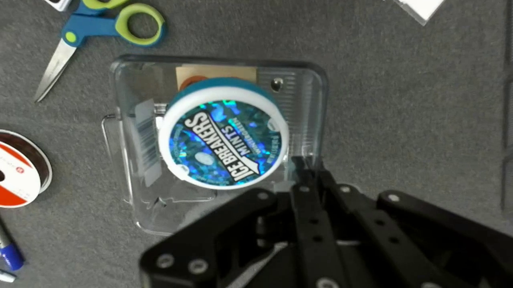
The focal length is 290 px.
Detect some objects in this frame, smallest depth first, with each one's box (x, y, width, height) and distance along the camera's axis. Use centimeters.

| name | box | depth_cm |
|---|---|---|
| round mint container | [158, 78, 131, 112] | 15.9 |
| blue green scissors | [34, 0, 132, 102] | 29.4 |
| ribbon spool | [0, 130, 53, 78] | 35.1 |

